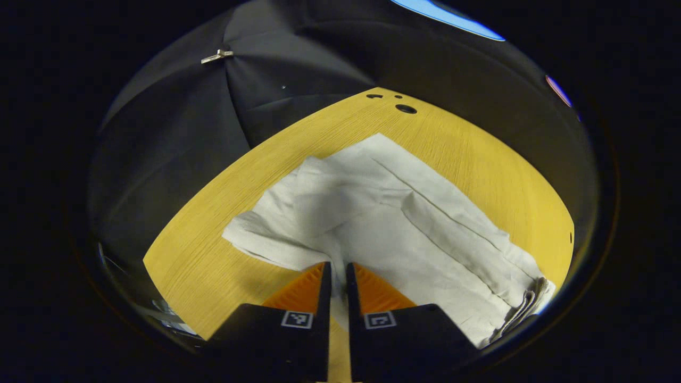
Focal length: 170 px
How far apart are the trousers at x=383, y=223 and the surface at x=352, y=100 in real space, point to point?
The surface at x=352, y=100 lies at a distance from the trousers at x=383, y=223 of about 38.4 centimeters.
Tell me the distance from the camera to the trousers at x=383, y=223.
The trousers at x=383, y=223 have a depth from the camera of 17.4 centimeters.
From the viewpoint of this shot, is the surface at x=457, y=232 under 30 centimeters away? Write 1 for yes and 0 for no.
1
Can you estimate how far the surface at x=219, y=148 is from the surface at x=446, y=207?
The surface at x=446, y=207 and the surface at x=219, y=148 are 59.9 centimeters apart.
Which one is more in the foreground, the surface at x=390, y=125 or the surface at x=446, y=207?
Comparing how far the surface at x=390, y=125 and the surface at x=446, y=207 are from the camera, the nearer is the surface at x=446, y=207.
